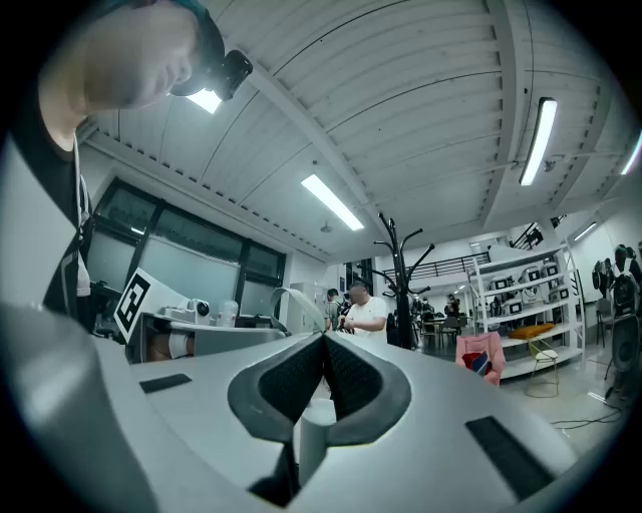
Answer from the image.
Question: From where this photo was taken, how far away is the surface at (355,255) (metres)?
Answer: 3.8 metres

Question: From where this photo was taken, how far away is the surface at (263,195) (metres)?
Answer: 2.1 metres

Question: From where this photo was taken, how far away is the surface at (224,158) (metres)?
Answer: 1.5 metres

